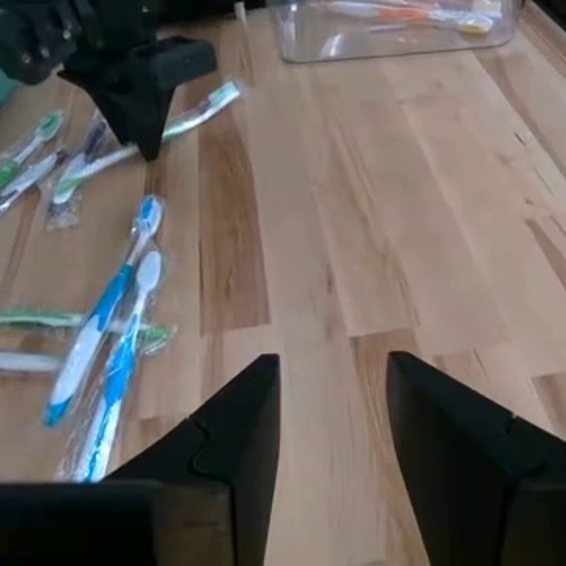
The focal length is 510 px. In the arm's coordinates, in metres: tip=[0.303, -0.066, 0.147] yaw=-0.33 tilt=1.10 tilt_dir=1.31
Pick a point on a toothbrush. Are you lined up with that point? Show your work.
Toothbrush: at (79, 362)
Going straight down, the gripper lands at: (360, 560)
Gap right in the image ≈ -0.147 m
Gap up in the image ≈ 0.097 m
Image right, in the arm's axes = (cos(yaw), sin(yaw)) = (cos(-0.33), sin(-0.33)) = (0.946, -0.324)
Image up, in the arm's axes = (-sin(yaw), cos(yaw)) = (0.324, 0.946)
Move = gap right × image right + gap up × image up = -0.147 × (0.946, -0.324) + 0.097 × (0.324, 0.946) = (-0.108, 0.139) m
New position = tip + move = (0.303, -0.066) + (-0.108, 0.139) = (0.195, 0.073) m
Length of the move = √((-0.108)² + 0.139²) = 0.176 m
Lined up (within 0.02 m)? 0.176 ≥ 0.02, so no
